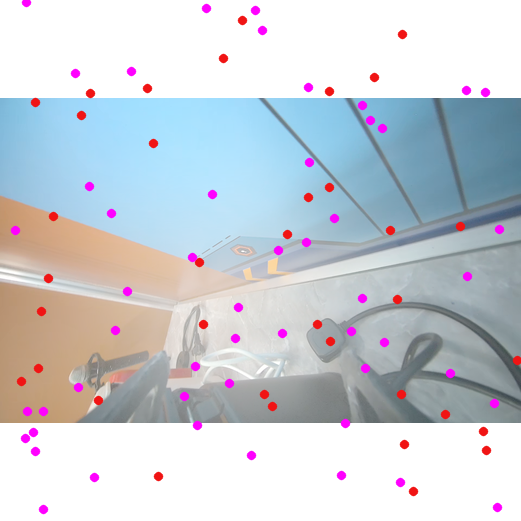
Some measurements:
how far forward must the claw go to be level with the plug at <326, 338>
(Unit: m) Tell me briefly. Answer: Around 0.111 metres forward.
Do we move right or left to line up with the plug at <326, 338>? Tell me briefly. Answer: Confirmed: right.
